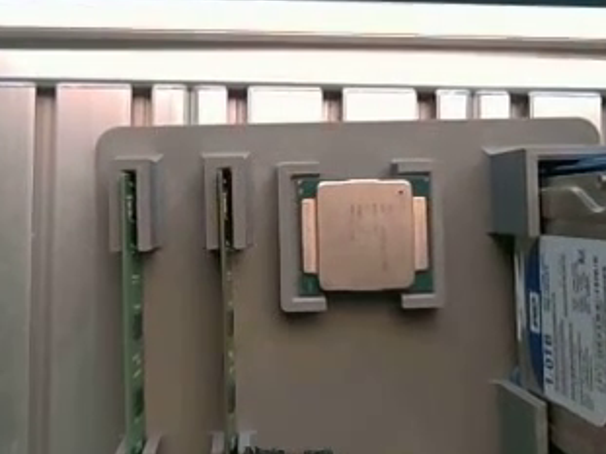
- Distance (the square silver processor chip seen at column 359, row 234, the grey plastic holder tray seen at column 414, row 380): 66 mm
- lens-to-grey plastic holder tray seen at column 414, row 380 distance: 320 mm
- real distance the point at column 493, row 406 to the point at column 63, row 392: 176 mm
